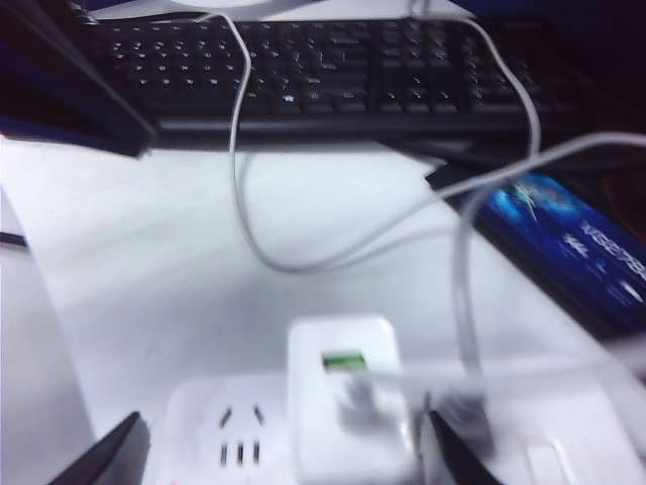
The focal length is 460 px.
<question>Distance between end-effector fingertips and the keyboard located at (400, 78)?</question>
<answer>roughly 11.8 inches</answer>
